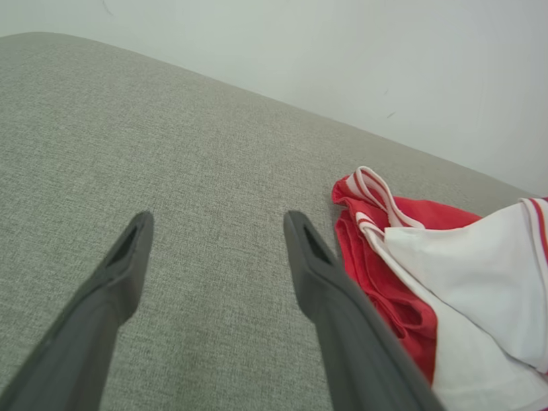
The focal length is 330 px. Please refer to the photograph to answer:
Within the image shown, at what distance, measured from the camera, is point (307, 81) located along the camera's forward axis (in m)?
0.596

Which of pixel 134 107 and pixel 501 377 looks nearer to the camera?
pixel 501 377

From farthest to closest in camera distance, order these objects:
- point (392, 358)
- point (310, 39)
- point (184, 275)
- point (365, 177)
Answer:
point (310, 39) > point (365, 177) > point (184, 275) > point (392, 358)

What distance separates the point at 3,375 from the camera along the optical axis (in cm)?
11.7

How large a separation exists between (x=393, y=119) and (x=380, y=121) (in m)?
0.022

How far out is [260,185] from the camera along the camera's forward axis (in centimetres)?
25.0

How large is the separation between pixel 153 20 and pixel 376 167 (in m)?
0.440

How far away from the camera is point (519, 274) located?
217mm

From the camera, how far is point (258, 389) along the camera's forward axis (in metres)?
0.157

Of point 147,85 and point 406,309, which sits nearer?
point 406,309

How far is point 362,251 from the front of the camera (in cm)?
22.6

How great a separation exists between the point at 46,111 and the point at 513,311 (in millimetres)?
341

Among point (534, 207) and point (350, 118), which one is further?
point (350, 118)

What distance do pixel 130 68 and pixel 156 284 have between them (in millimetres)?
279

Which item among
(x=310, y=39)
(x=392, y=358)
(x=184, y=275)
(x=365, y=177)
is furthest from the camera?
(x=310, y=39)

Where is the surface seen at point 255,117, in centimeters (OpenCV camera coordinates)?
(-2.0, -9.2, 34.5)

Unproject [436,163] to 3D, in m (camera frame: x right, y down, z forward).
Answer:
(0.197, -0.053, 0.443)

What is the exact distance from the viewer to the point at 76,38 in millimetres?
382

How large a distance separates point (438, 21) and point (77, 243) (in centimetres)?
62.5

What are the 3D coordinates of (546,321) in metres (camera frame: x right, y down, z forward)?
(0.153, 0.065, 0.210)

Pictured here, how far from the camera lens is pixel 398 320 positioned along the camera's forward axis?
201 mm

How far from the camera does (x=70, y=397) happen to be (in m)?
0.054

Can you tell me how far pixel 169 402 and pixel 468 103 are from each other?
0.691m
